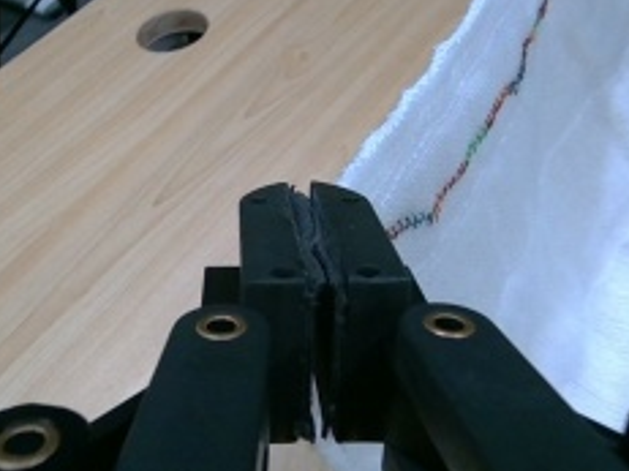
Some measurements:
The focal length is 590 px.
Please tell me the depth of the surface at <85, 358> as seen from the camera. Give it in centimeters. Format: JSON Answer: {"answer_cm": 24.8}
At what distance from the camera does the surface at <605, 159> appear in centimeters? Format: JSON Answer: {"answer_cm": 26.0}
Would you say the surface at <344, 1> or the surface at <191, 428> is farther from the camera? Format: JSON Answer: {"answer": "surface at <344, 1>"}
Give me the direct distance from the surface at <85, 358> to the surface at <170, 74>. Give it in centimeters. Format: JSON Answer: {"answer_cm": 19.6}
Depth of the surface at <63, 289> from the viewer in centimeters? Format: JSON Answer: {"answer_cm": 27.1}
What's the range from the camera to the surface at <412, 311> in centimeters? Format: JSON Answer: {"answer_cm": 8.1}
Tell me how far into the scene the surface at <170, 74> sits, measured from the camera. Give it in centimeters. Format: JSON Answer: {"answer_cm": 36.8}
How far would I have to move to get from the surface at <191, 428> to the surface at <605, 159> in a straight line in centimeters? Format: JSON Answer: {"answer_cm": 24.7}
